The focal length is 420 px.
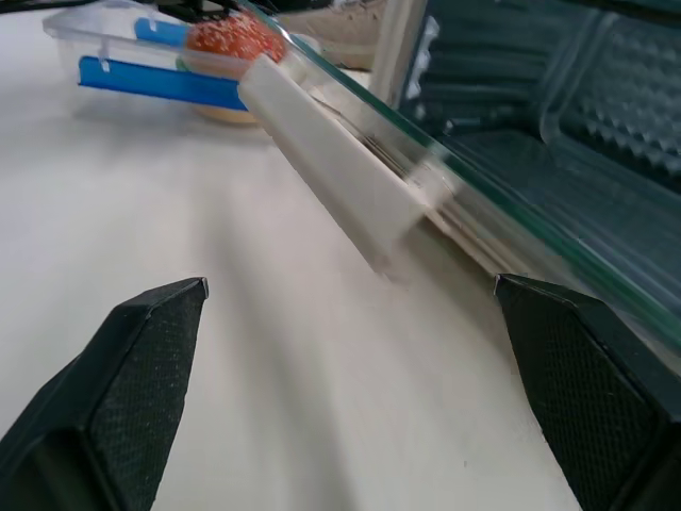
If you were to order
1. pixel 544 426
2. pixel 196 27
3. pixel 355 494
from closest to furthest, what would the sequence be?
pixel 544 426, pixel 355 494, pixel 196 27

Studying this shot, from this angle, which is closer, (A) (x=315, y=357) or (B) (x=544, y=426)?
(B) (x=544, y=426)

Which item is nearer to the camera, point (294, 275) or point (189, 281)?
point (189, 281)

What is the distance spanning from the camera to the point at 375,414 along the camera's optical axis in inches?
6.95

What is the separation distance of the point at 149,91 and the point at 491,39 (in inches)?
10.28

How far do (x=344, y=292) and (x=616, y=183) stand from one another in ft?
0.842

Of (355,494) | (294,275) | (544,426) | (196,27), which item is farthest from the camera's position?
(196,27)

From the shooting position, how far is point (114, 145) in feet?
1.098

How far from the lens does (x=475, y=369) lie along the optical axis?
20.1 centimetres

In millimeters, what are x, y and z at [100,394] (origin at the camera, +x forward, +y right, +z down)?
(58, -33, 20)

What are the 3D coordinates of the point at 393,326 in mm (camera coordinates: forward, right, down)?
(217, 30, 37)

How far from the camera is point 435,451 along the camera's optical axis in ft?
0.547

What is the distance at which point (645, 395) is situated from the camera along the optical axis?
2.28 inches

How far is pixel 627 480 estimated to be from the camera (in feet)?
0.197

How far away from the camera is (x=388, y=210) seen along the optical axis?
0.128 m

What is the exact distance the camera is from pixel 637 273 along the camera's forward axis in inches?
9.52

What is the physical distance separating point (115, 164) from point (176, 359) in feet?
0.915

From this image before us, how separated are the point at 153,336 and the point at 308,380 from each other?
12.1 cm

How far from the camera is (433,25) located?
28.7 cm

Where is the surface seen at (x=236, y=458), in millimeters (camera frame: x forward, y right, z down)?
(155, -37, 76)

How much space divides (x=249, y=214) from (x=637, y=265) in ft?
0.794

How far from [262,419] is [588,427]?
0.130m

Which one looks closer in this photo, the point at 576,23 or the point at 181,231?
the point at 181,231
